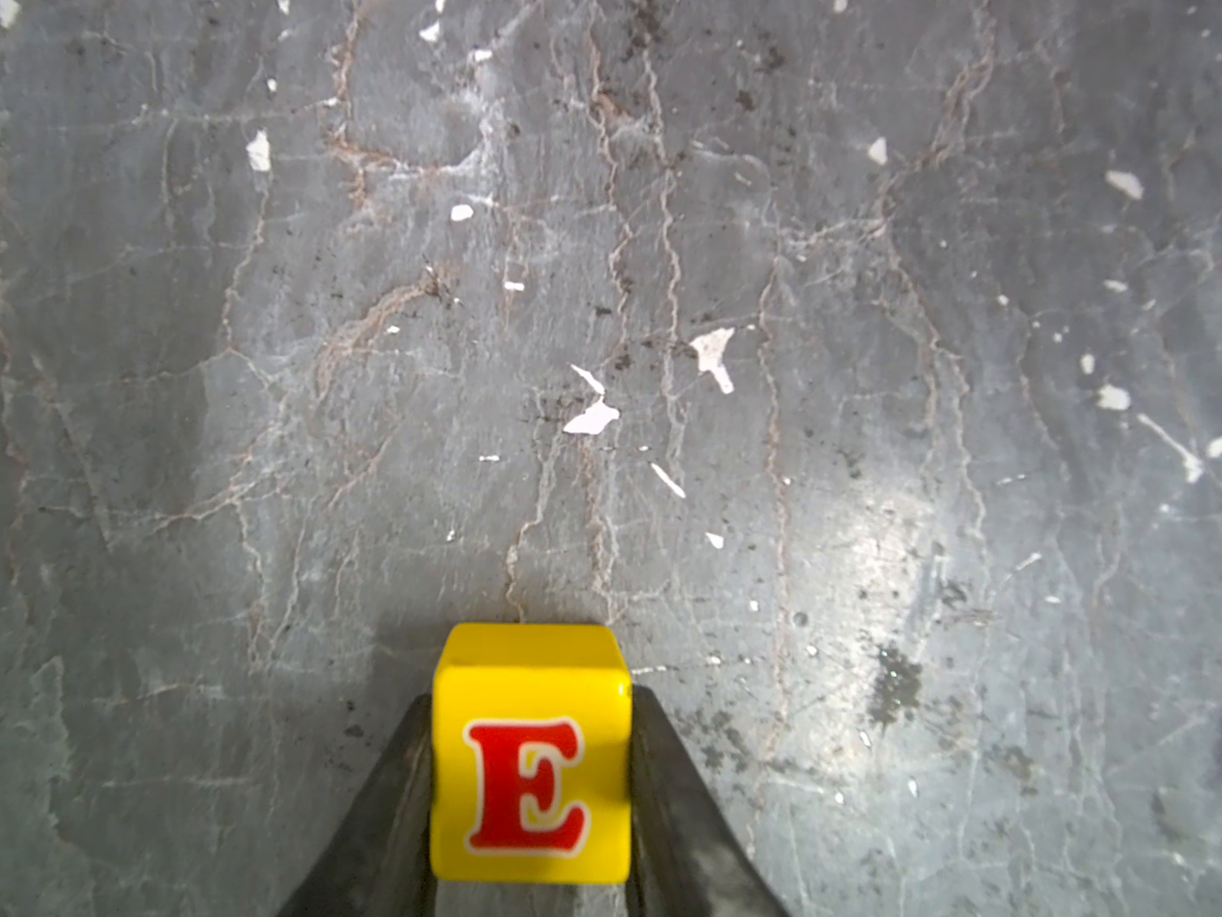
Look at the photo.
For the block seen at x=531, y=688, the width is 2.7 cm.
